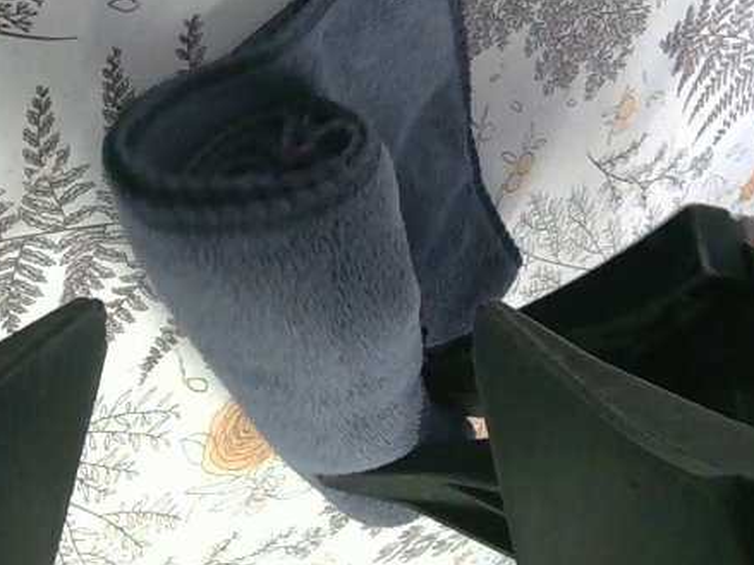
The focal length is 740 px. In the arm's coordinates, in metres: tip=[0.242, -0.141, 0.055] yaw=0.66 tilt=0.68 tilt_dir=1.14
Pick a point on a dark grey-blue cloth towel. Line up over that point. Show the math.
Dark grey-blue cloth towel: at (325, 246)
Where the gripper would land: (261, 291)
Offset right in the picture ≈ 0.012 m
Offset up in the picture ≈ 0.009 m
Picture right, in the arm's axes = (cos(yaw), sin(yaw)) = (cos(0.66), sin(0.66)) = (0.790, 0.613)
Picture up, in the arm's axes = (-sin(yaw), cos(yaw)) = (-0.613, 0.790)
Move = offset right · picture right + offset up · picture up = 0.012 · (0.790, 0.613) + 0.009 · (-0.613, 0.790) = (0.004, 0.014) m
Goal = tip + move = (0.242, -0.141) + (0.004, 0.014) = (0.246, -0.127) m
Length of the move = √(0.004² + 0.014²) = 0.015 m
Lined up to begin with (within 0.02 m)? 0.015 < 0.02, so yes
